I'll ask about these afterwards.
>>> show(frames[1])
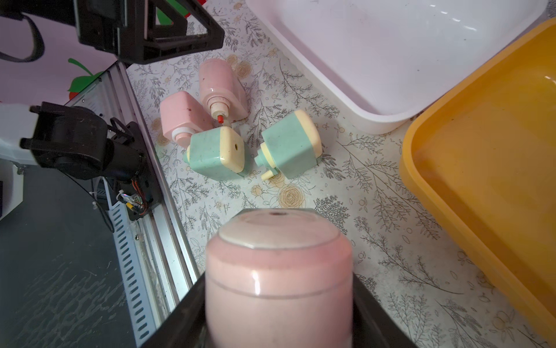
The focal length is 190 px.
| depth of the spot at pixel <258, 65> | 0.39 meters |
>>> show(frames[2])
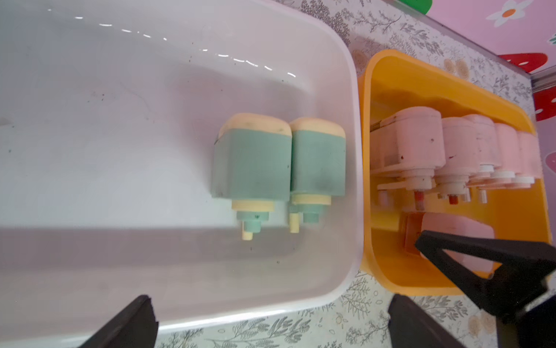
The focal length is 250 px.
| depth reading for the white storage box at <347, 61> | 0.25 meters |
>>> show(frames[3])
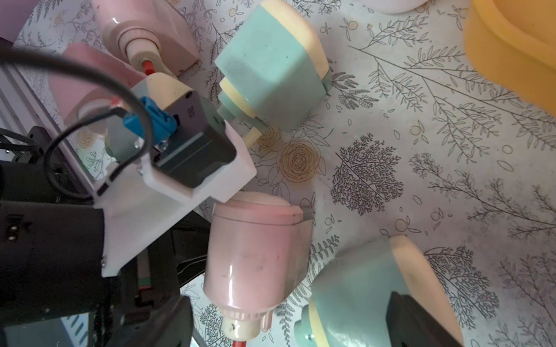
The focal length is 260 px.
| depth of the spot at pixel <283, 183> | 0.24 meters |
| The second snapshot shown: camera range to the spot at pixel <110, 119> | 0.22 meters |
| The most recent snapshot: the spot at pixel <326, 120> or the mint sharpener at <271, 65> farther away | the spot at pixel <326, 120> |
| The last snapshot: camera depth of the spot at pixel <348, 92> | 0.22 meters |
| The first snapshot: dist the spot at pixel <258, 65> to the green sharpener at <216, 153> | 0.22 meters |
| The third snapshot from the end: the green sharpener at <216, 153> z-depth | 0.26 meters |
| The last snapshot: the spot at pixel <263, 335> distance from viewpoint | 0.23 meters |
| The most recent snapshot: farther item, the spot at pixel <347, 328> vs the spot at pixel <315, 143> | the spot at pixel <315, 143> |
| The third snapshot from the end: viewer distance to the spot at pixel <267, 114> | 0.35 meters |
